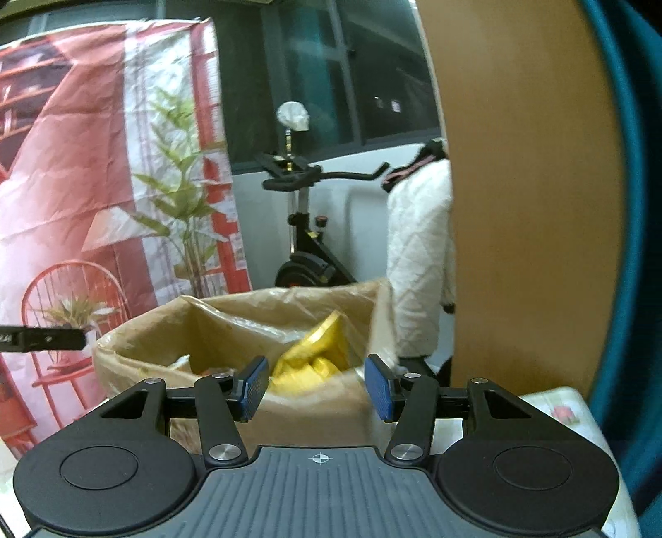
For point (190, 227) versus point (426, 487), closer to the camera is point (426, 487).
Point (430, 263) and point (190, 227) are 862 mm apart.
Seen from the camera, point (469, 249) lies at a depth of 520 mm.
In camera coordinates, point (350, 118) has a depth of 1520 mm.
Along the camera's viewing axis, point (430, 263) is 727 mm out.
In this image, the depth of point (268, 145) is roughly 1755 mm.
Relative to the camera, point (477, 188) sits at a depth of 466 mm.
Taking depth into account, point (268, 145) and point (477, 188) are 1582 mm apart.
